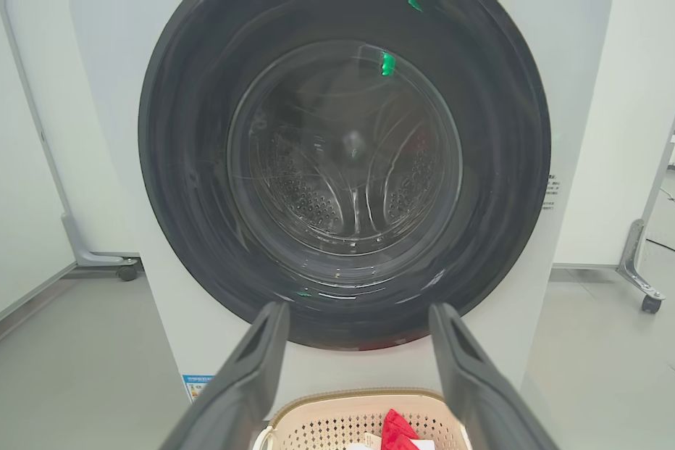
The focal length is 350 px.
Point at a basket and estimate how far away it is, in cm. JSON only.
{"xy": [322, 422], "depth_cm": 52.7}
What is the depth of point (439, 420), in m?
0.516
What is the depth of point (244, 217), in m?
0.471
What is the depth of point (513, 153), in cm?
39.1
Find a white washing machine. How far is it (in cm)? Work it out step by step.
Pixel: (345, 132)
Endpoints: (131, 203), (564, 203)
Size in the image = 564 - 131 = 433 px
Real size ≈ 55.1 cm
Distance from the camera = focal length × real size / size in the image = 350 × 55.1 / 433 = 44.5 cm
